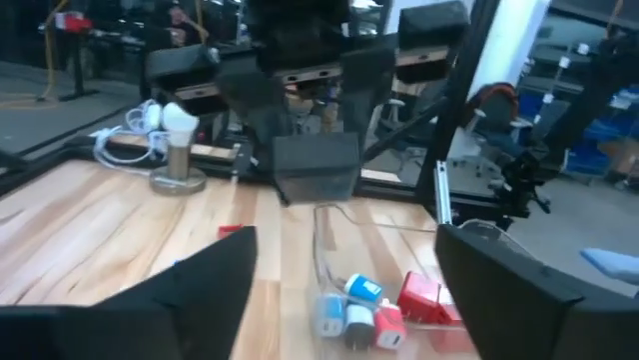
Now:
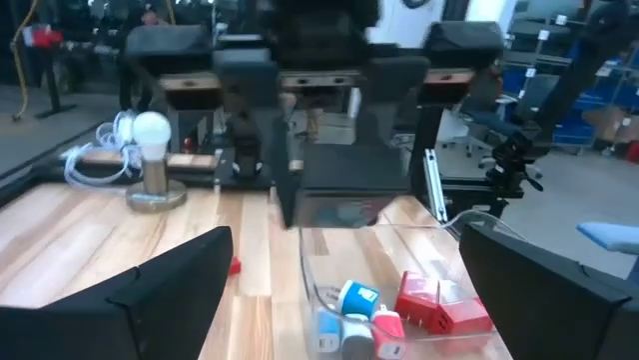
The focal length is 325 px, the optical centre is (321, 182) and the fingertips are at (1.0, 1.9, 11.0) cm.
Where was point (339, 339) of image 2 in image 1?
[343, 324]
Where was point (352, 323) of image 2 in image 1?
[357, 310]
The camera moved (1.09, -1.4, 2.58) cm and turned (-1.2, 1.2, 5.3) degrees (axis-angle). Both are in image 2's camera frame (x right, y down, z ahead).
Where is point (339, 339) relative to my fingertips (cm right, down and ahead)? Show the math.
In image 1: (343, 324)
Lens distortion: small
Corrected for the turn = (343, 324) rotated by (1.2, -1.2, -5.3) degrees = (349, 313)
Disparity in y = 313 - 339 = -26 px
Pixels from centre = 313 - 182 = 131 px
Depth = (focal length × move down - pixels from centre × move ahead) / disparity = (325 × (-1.4) - 131 × 2.58) / (-26) = (-455 - 337.98) / (-26) = -792.98 / (-26) = 30.5 cm
Right of the camera = (x - centre x) × depth / focal length = (339 - 321) × 30.5 / 325 = 1.7 cm
Down from the camera = (y - centre y) × depth / focal length = (339 - 182) × 30.5 / 325 = 14.7 cm
Offset = (right, down, depth) - fingertips = (1.7, 14.7, 30.5) - (1.0, 1.9, 11.0) = (0.7, 12.8, 19.5) cm
Between the fingers? no
